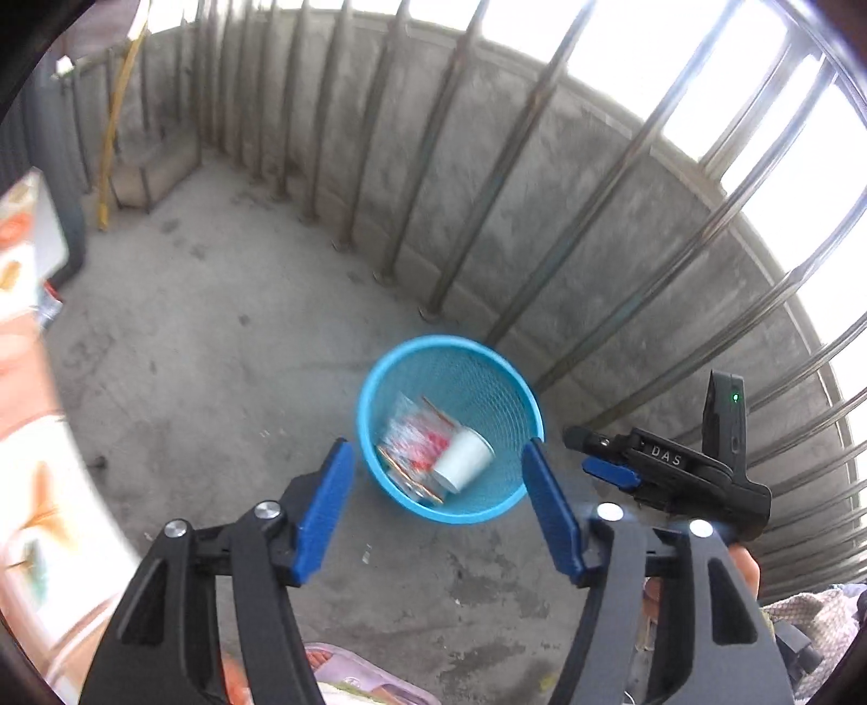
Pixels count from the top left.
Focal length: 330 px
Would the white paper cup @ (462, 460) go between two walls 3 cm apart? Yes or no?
No.
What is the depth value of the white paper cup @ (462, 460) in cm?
Around 49.3 cm.
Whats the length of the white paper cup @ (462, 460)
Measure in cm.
I'd put the white paper cup @ (462, 460) at 10.3 cm.
